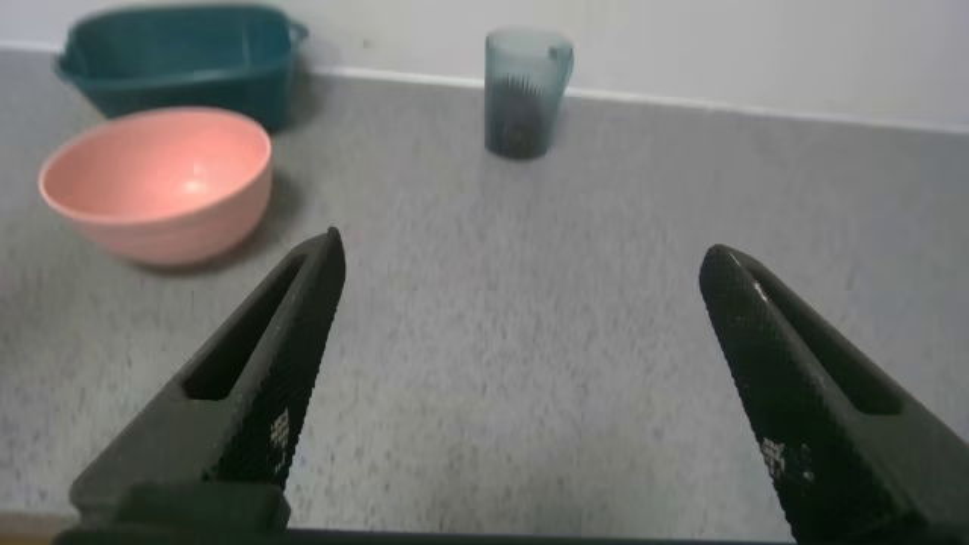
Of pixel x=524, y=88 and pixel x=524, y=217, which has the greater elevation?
pixel x=524, y=88
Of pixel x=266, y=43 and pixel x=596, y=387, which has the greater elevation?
pixel x=266, y=43
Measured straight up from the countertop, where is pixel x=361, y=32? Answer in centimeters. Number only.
5.8
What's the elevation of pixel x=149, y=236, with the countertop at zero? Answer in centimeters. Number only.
5.3
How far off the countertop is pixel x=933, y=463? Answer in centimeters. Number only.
20.6
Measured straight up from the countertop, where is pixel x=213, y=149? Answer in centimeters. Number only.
4.5
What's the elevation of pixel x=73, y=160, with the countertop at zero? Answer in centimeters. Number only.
6.4
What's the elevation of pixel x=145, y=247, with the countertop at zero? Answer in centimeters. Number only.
4.2
